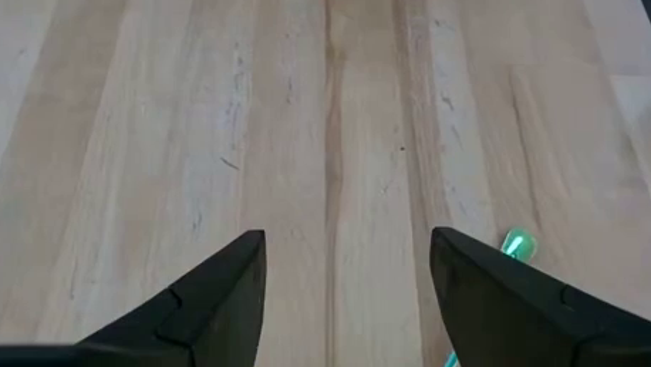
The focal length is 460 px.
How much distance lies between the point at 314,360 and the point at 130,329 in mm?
175

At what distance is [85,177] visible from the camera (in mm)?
252

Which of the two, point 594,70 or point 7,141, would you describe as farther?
point 594,70

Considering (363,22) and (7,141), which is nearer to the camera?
(7,141)

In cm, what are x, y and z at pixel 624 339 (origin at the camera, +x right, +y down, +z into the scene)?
(3.7, 1.9, 6.0)

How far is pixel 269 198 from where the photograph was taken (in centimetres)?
25.5

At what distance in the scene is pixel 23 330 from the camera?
0.711 ft

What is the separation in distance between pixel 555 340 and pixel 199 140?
23.3 centimetres

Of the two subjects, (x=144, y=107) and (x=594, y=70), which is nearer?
(x=144, y=107)

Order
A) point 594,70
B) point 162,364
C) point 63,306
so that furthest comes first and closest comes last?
point 594,70 → point 63,306 → point 162,364

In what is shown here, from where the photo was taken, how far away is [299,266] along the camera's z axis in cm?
24.0

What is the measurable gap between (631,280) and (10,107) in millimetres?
365

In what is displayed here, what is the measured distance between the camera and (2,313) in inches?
8.62

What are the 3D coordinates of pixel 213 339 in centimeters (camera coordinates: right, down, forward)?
(-1.6, 2.3, 6.7)

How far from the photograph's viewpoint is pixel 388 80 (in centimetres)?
29.4

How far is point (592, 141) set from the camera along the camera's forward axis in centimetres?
28.5

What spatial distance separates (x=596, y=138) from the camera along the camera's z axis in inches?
11.26

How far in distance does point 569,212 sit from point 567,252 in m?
0.024

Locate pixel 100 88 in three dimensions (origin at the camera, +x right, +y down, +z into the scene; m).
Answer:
(-0.140, -0.059, 0.276)

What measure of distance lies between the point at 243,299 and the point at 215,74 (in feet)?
0.755

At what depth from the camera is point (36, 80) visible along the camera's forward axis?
276 millimetres

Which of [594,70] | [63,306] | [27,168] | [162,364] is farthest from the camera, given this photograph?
[594,70]

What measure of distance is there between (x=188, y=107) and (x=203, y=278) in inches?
8.50
